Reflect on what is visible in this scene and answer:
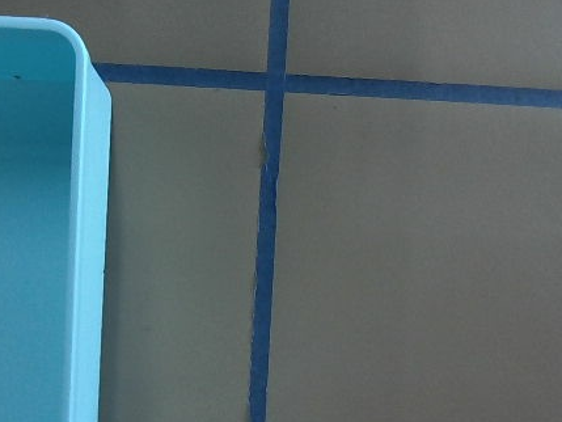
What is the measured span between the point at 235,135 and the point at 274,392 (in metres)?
0.146

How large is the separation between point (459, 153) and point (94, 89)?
0.666ft

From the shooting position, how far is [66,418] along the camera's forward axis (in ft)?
0.762

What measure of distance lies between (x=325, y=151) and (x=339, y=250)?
5.7 centimetres

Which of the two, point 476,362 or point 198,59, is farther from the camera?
point 476,362

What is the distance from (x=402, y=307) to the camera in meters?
0.349

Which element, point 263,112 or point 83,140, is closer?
point 83,140

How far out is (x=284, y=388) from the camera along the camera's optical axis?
0.347m

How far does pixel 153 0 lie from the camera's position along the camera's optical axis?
32.4 cm

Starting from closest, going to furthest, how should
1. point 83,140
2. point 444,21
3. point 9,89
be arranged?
point 83,140
point 9,89
point 444,21

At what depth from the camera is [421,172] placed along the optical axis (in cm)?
34.4

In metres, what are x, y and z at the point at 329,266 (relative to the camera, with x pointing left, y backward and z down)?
(-0.027, -0.344, 0.031)

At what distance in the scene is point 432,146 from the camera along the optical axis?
1.127 feet

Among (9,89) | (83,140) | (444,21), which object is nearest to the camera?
(83,140)

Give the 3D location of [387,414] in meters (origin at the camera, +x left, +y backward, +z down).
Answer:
(-0.060, -0.353, 0.115)

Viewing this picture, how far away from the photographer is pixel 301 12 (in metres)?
0.332

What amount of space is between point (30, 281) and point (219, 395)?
12.1cm

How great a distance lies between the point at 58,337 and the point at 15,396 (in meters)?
0.039

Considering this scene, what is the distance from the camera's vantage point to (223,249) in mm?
338

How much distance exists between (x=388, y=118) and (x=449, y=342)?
132mm

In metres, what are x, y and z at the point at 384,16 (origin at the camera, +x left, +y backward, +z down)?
(-0.058, -0.335, -0.109)

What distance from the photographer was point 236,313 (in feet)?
1.121
